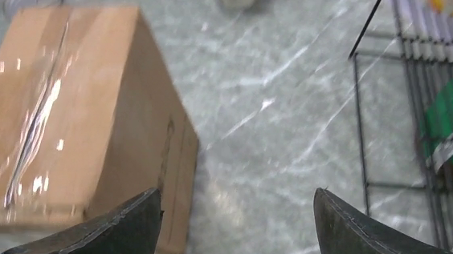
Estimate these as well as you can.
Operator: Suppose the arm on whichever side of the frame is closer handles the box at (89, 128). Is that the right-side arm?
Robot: No
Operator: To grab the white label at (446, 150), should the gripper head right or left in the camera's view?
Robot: Right
